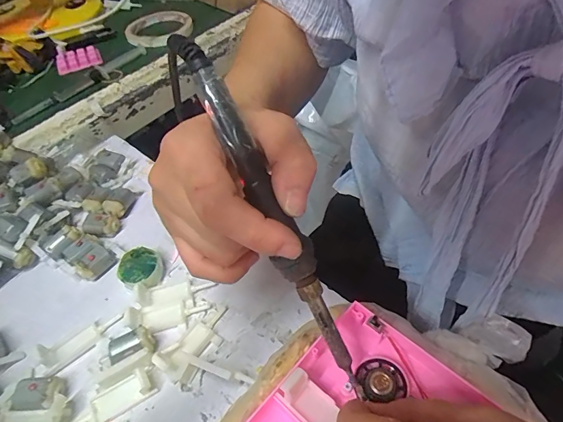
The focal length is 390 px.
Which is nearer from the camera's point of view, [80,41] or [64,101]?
[64,101]

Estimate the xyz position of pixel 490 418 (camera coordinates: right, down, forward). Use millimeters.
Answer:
(87, 86, 160)

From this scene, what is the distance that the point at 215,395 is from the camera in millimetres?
252

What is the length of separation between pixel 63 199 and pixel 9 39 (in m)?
0.356

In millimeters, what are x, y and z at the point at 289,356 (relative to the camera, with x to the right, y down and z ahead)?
(5, 83, 221)

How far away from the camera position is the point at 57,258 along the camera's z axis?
327 millimetres

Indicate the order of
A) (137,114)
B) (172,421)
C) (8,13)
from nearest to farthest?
(172,421) → (137,114) → (8,13)

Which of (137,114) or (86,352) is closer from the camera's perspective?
(86,352)

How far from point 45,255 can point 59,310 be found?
0.166ft

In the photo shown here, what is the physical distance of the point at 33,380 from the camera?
0.831 ft

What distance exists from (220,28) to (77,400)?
19.26 inches

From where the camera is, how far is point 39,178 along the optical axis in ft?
1.181

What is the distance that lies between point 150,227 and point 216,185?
19.8 cm

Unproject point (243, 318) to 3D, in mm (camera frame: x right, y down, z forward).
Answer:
(-28, 79, 284)

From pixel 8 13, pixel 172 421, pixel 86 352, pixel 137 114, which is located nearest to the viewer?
pixel 172 421

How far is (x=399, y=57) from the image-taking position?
0.650 feet

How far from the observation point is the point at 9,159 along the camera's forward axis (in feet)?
1.251

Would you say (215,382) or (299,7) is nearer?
(215,382)

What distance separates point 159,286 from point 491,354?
23.6 centimetres

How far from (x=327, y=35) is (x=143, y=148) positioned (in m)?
0.291

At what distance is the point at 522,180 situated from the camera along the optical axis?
20.7cm

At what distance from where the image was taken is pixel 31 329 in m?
0.294

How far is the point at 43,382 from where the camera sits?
252mm
